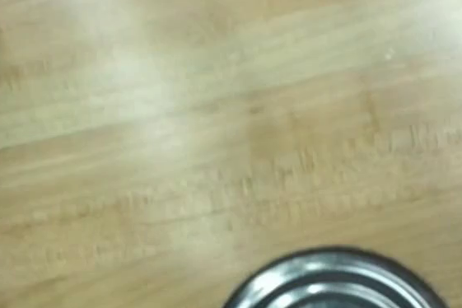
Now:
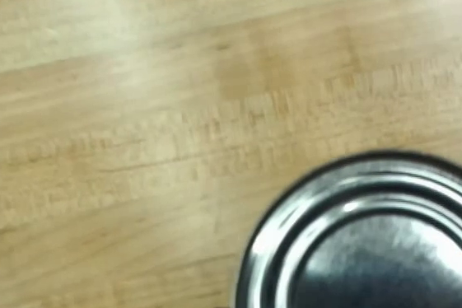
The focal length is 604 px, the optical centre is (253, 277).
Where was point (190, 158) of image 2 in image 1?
[225, 212]
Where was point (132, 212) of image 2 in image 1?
[172, 261]
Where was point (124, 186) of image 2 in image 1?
[165, 238]
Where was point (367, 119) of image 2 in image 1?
[387, 173]
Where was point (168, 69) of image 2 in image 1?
[204, 131]
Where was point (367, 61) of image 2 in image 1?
[387, 122]
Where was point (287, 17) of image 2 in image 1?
[312, 82]
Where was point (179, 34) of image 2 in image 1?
[213, 98]
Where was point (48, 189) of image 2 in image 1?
[95, 241]
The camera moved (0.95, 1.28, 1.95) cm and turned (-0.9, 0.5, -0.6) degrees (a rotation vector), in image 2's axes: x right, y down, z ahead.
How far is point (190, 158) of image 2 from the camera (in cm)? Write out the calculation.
Match in image 1: (225, 212)
Lens distortion: small
Without the rotation = (225, 212) rotated by (0.9, -0.5, 0.6) degrees = (220, 202)
Shift in y = 202 - 158 = 44 px
Pixels from centre = 202 - 277 = -75 px
Depth = (focal length · move down - pixels from centre · move ahead) / shift = (604 · 1.28 - (-75) · 1.95) / 44 = (773.12 - (-146.25)) / 44 = 919.37 / 44 = 20.9 cm
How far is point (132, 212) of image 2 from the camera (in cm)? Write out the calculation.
Match in image 1: (172, 261)
Lens distortion: small
Without the rotation = (172, 261) rotated by (0.9, -0.5, 0.6) degrees = (167, 251)
Shift in y = 251 - 212 = 39 px
Pixels from centre = 251 - 277 = -26 px
Depth = (focal length · move down - pixels from centre · move ahead) / shift = (604 · 1.28 - (-26) · 1.95) / 39 = (773.12 - (-50.7)) / 39 = 823.82 / 39 = 21.1 cm
